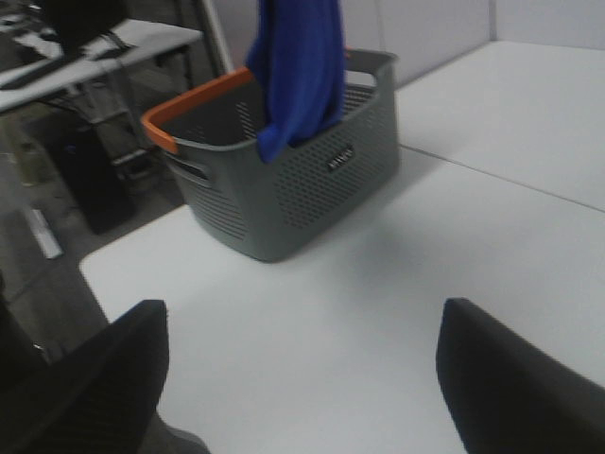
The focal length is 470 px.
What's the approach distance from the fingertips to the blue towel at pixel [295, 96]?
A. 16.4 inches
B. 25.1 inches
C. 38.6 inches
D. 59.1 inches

A

